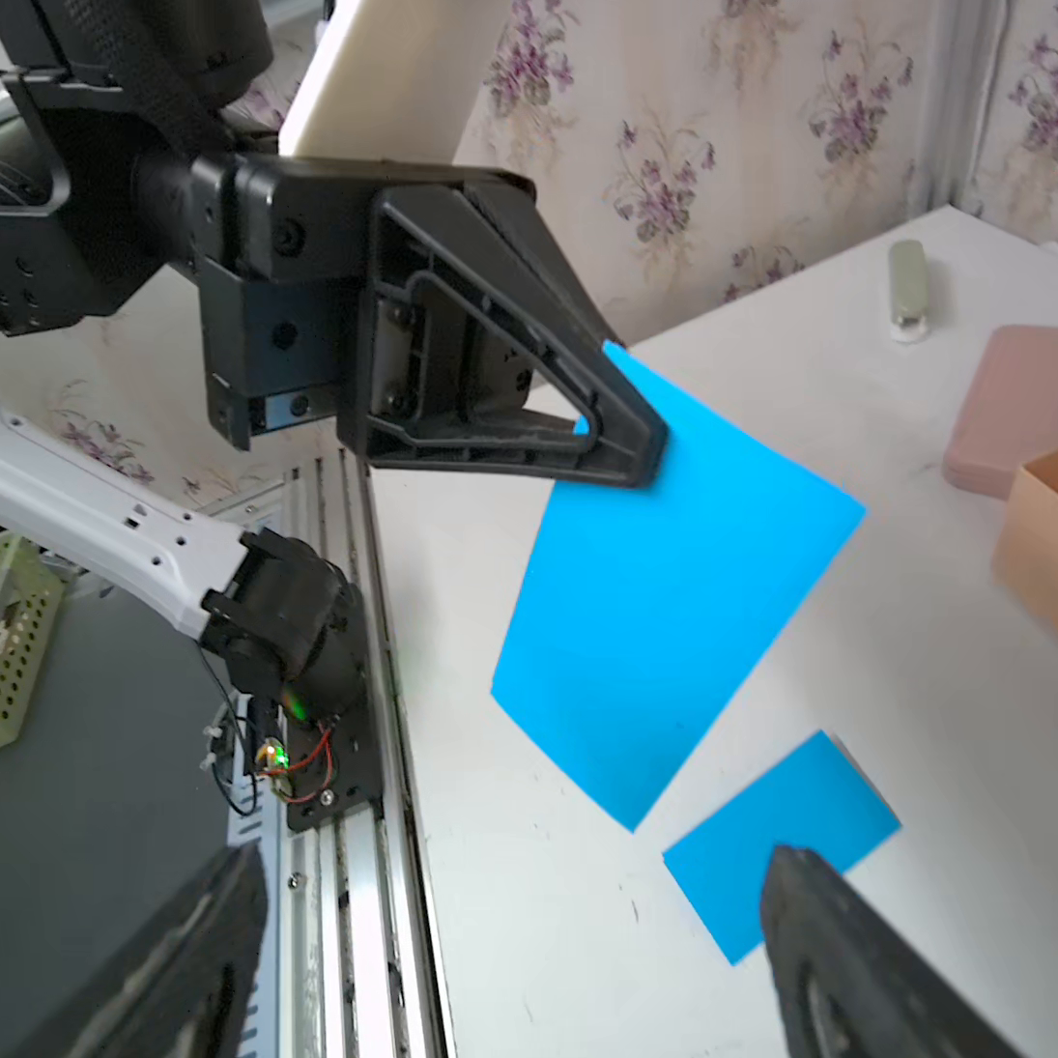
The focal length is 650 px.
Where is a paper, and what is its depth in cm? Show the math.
Position in the image: (671, 574)
Edge pixels: (538, 532), (750, 670)
Size in the image = √((750 − 538)² + (670 − 532)²) = 253 px
True size ≈ 5.7 cm
Distance = focal length × true size / size in the image = 650 × 5.7 / 253 = 14.6 cm
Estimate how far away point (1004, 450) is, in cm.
46.4
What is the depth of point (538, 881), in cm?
39.3
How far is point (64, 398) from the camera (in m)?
0.65
